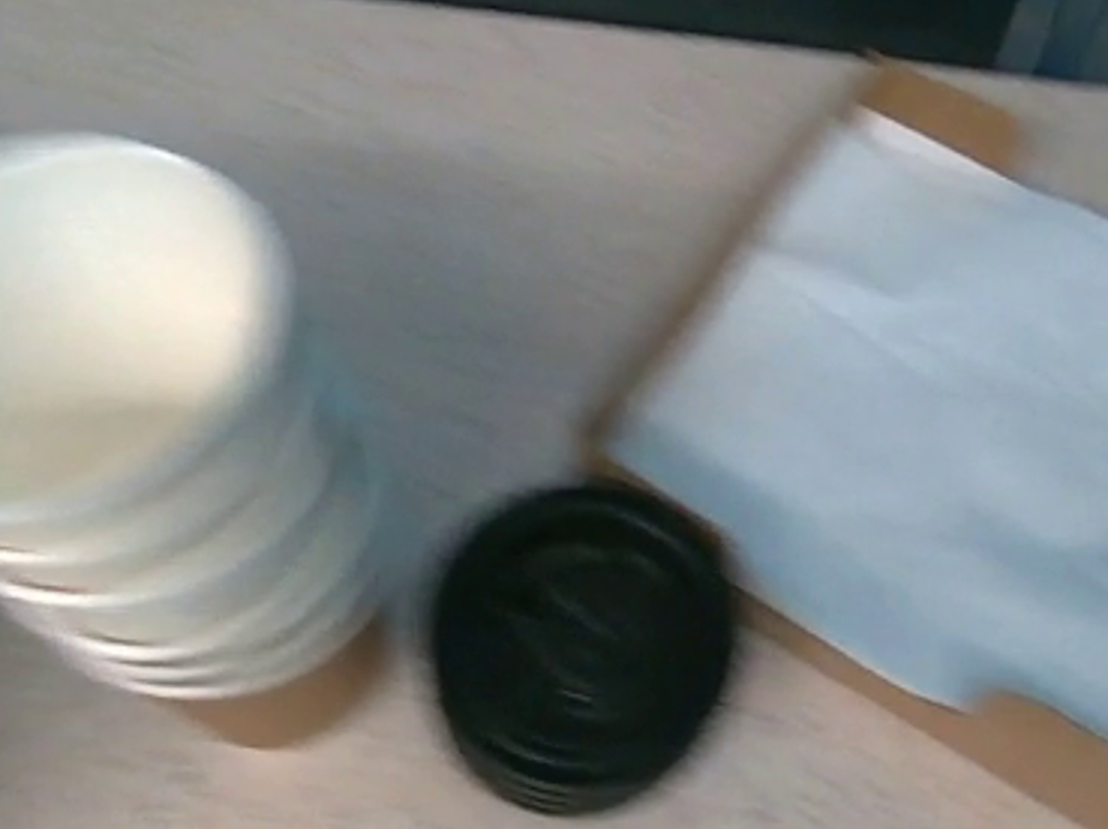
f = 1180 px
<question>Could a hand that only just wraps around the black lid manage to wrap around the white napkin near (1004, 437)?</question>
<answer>no</answer>
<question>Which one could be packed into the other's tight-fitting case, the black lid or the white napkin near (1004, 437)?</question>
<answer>the black lid</answer>
